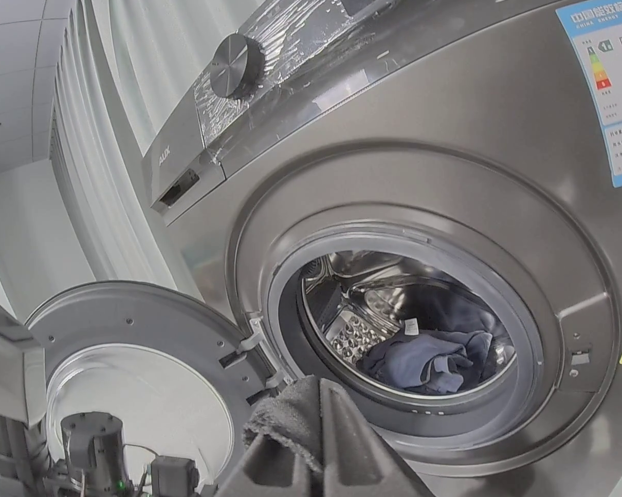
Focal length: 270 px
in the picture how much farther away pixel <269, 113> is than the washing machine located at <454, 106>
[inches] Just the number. 2.8
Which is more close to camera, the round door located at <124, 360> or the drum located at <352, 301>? round door
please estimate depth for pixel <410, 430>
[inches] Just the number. 12.7
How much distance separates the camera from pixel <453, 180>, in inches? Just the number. 6.7
